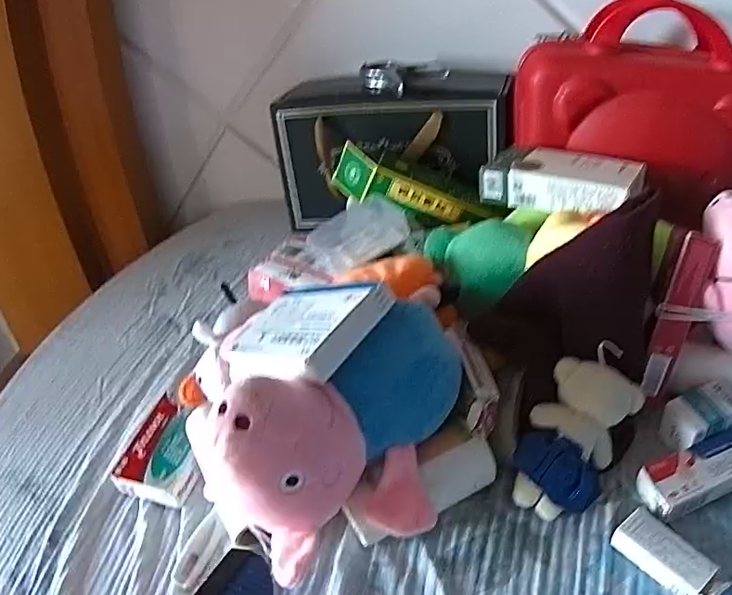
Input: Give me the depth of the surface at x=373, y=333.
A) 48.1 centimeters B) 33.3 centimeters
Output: B)
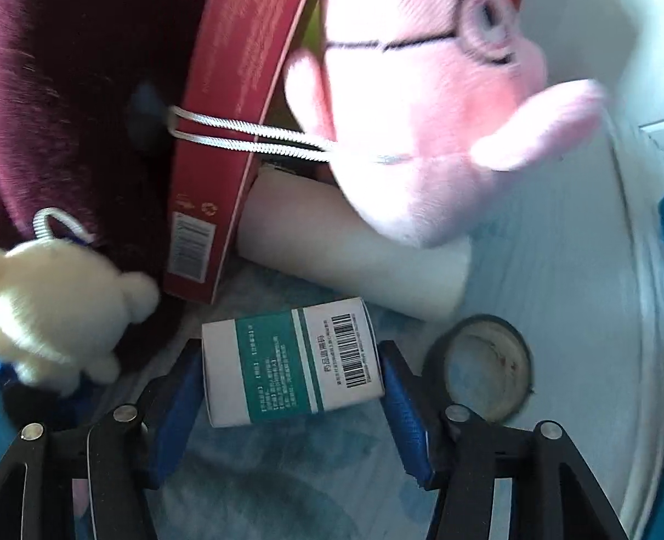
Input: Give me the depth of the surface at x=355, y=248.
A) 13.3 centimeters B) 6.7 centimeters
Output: A)
